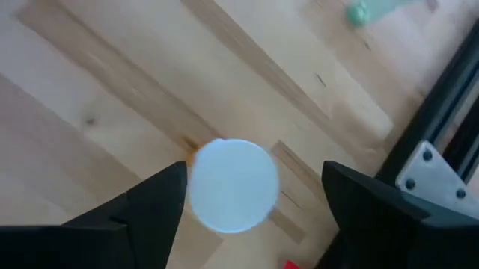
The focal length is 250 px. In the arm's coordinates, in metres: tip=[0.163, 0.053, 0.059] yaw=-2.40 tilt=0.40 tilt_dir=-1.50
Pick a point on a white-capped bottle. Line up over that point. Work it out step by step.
White-capped bottle: pixel (234, 185)
Where the gripper would land: (245, 167)
Gap right in the image ≈ -0.006 m
Gap up in the image ≈ -0.009 m
Image right, in the arm's axes = (cos(yaw), sin(yaw)) = (cos(-2.40), sin(-2.40)) = (-0.737, -0.675)
Image up, in the arm's axes = (-sin(yaw), cos(yaw)) = (0.675, -0.737)
Move = gap right * image right + gap up * image up = -0.006 * (-0.737, -0.675) + (-0.009) * (0.675, -0.737) = (-0.002, 0.011) m
Target = tip + move = (0.163, 0.053) + (-0.002, 0.011) = (0.161, 0.064) m
Length of the move = sqrt((-0.002)^2 + 0.011^2) = 0.011 m
Already lined up (within 0.02 m)? 0.011 < 0.02, so yes
